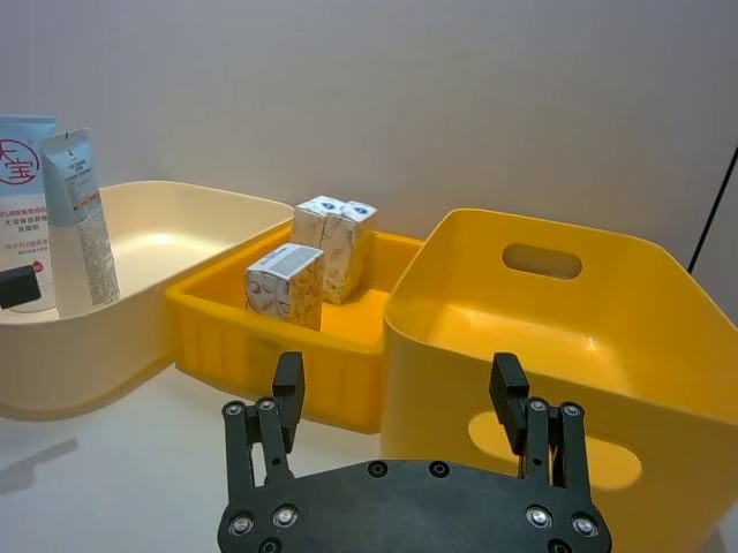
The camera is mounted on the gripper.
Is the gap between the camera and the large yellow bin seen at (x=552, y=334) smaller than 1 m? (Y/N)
Y
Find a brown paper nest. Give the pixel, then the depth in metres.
I can't find the brown paper nest in this picture.
